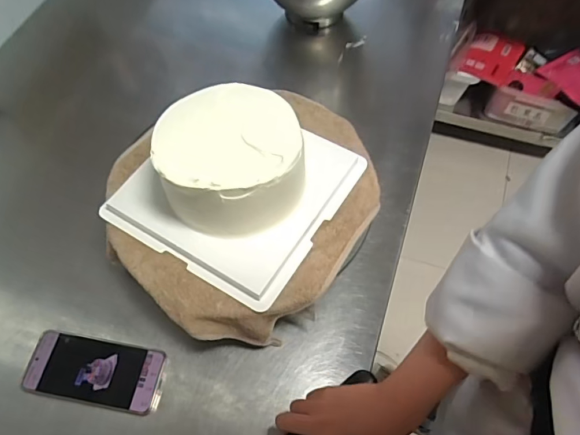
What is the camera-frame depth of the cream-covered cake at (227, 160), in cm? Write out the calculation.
Edges: (149, 157), (304, 157)
Physical size across the line of sight ≈ 16.4 cm
Size in the image = 304 − 149 = 155 px
Focal length ≈ 440 px
Distance from the camera = focal length × physical size ÷ size in the image = 440 × 16.4 ÷ 155 = 46.6 cm
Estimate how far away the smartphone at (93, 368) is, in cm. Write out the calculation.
Edges: (29, 359), (161, 386)
Physical size across the line of sight ≈ 16.0 cm
Size in the image = √((161 − 29)² + (386 − 359)²) = 135 px
Distance from the camera = focal length × physical size ÷ size in the image = 440 × 16.0 ÷ 135 = 52.1 cm
